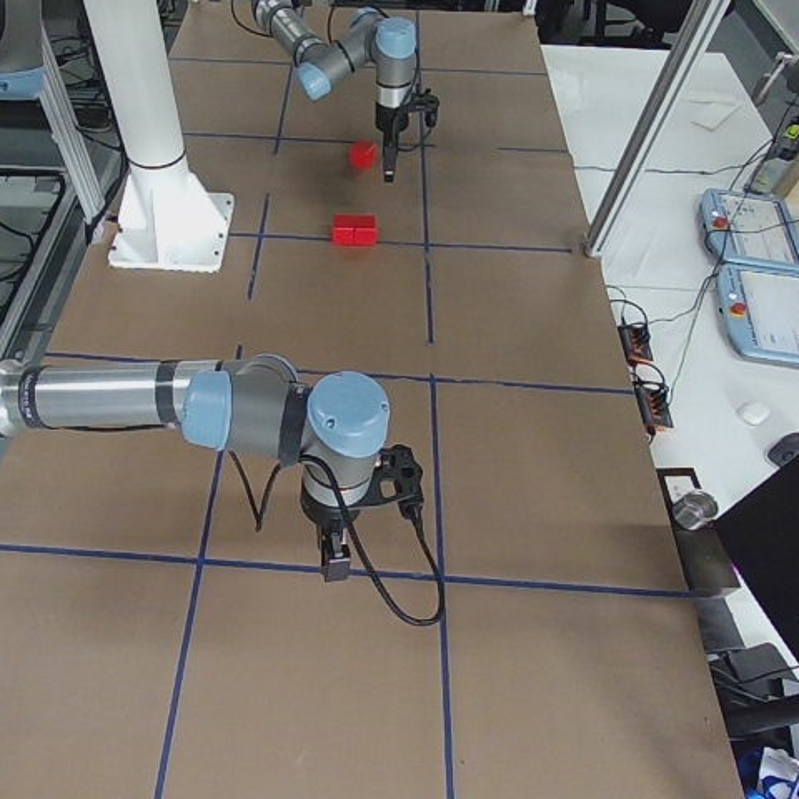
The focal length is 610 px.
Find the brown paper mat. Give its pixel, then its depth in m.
(175, 626), 0.965 m
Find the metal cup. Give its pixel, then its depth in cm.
(693, 511), 108.5 cm
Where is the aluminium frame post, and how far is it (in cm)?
(699, 25), 102.0 cm
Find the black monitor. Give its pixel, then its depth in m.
(789, 538), 0.855 m
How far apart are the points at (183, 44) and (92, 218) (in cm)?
92.9
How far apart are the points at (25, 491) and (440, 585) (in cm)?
73.8
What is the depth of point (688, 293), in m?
1.514
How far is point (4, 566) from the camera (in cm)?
101.6
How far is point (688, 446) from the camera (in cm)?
126.7
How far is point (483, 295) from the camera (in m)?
1.370
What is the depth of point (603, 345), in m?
1.289
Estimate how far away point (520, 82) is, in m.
1.885
